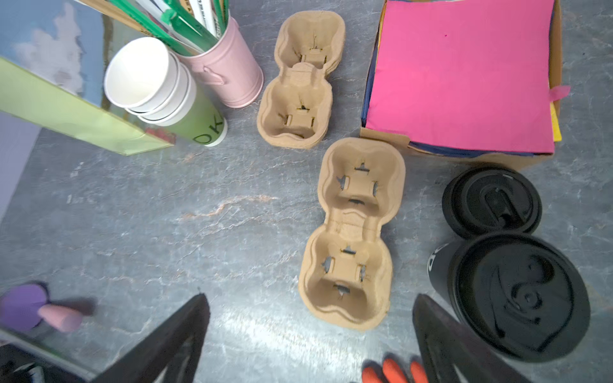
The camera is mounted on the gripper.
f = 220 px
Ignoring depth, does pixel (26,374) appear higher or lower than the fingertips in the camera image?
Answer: lower
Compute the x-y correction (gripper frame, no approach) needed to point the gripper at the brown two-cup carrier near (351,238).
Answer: 54 millimeters right, 88 millimeters down
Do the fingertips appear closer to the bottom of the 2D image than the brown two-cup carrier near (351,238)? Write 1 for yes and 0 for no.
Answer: 1
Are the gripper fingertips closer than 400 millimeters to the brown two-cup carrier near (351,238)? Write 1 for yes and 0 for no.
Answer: 1
